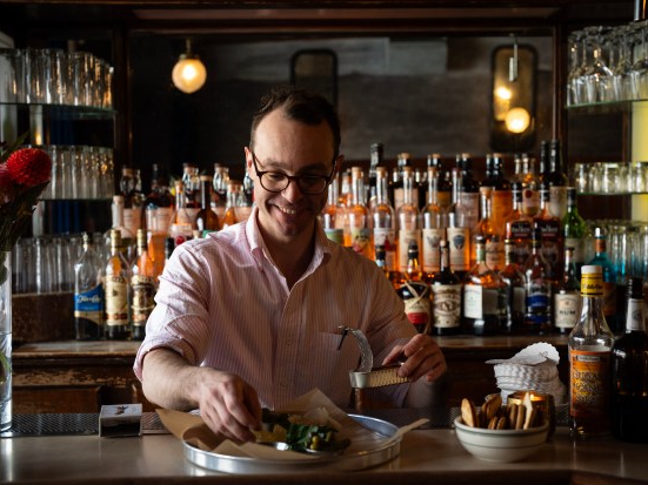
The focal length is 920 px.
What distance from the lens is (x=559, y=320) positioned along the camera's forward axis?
337 cm

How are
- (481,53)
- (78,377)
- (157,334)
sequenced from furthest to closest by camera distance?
(481,53)
(78,377)
(157,334)

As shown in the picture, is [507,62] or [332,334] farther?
[507,62]

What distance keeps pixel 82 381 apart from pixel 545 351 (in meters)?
1.82

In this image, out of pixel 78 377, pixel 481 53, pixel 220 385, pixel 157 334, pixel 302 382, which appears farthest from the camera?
pixel 481 53

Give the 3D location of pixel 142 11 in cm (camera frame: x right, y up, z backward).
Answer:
(-71, 91, -362)

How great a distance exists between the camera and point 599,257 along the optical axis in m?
3.48

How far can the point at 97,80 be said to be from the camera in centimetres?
352

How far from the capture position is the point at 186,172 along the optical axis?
11.7 feet

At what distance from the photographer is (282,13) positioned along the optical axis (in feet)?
12.2

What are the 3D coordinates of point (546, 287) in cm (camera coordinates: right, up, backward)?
(82, -16, -337)

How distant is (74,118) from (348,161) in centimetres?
117

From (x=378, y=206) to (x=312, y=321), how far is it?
135 cm

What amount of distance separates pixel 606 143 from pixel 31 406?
97.1 inches

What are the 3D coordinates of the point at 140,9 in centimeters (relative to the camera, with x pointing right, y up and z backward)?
(-71, 90, -358)

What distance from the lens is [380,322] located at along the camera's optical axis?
7.64 ft

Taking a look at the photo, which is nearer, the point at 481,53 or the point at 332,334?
the point at 332,334

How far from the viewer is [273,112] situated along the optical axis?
2.08 meters

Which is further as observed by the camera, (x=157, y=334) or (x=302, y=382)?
(x=302, y=382)

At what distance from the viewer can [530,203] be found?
11.3 feet

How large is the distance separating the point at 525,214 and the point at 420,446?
6.50 feet

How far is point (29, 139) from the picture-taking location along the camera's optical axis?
361 centimetres

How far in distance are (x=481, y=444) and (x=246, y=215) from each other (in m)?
2.09
